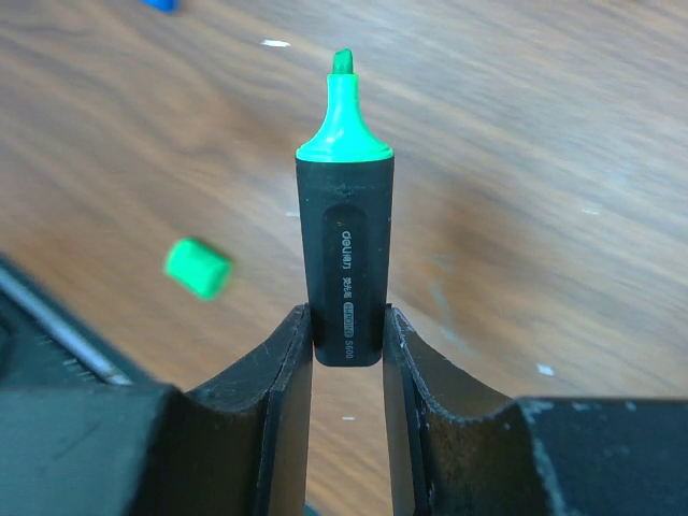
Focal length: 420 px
Question: please estimate depth for the thick black plastic marker located at x=345, y=166
1) 11.1 cm 2) 6.6 cm 3) 4.0 cm 4) 18.4 cm
Answer: 1) 11.1 cm

Question: please estimate depth for the green cap located at x=197, y=266
1) 37.6 cm 2) 24.3 cm
Answer: 2) 24.3 cm

Question: Is the green cap located at x=197, y=266 small enough across to fit a 1 cm opening?
1) No 2) Yes
Answer: 1) No

Question: Any idea how wide the thick black plastic marker located at x=345, y=166 is?
1) 5.5 cm 2) 2.6 cm
Answer: 2) 2.6 cm

Question: Please estimate the real-world length of the thick black plastic marker located at x=345, y=166, taking its longest visible dimension.
1) 9.7 cm 2) 4.8 cm
Answer: 1) 9.7 cm

